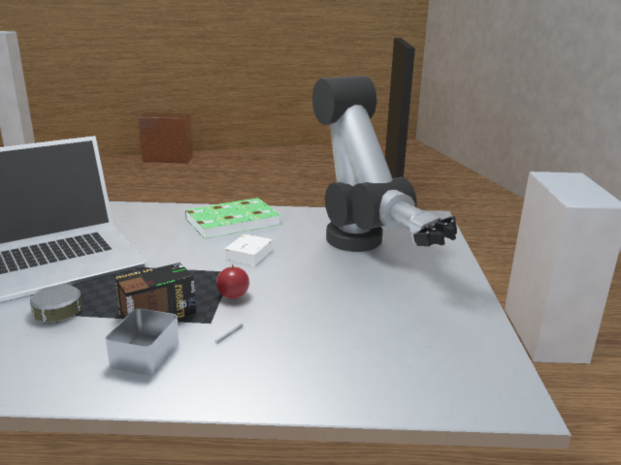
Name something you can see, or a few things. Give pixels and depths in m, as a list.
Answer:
- box (157, 291): 1.014 m
- laptop (56, 219): 1.341 m

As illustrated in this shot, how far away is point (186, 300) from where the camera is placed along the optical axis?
41.46 inches

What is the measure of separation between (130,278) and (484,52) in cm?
353.4

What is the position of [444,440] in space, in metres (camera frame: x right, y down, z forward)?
(0.188, 0.292, 0.818)

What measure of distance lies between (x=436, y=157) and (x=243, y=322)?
12.183 ft

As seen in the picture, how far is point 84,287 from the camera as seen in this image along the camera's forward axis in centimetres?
115.4

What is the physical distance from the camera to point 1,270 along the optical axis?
118.2cm

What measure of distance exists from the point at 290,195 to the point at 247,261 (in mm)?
2413

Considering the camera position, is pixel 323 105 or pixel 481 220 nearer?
pixel 323 105

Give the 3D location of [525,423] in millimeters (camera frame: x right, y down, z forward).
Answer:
(304, 271, 826)

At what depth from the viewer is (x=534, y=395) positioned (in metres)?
0.882

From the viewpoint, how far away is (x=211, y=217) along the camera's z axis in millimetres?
1437

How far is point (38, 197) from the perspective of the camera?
51.85 inches

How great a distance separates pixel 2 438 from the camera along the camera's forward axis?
66.69 inches

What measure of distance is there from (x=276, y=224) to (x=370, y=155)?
0.331m

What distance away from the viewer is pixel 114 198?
11.598 ft

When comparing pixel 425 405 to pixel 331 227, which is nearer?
pixel 425 405

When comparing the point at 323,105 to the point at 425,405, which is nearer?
the point at 425,405
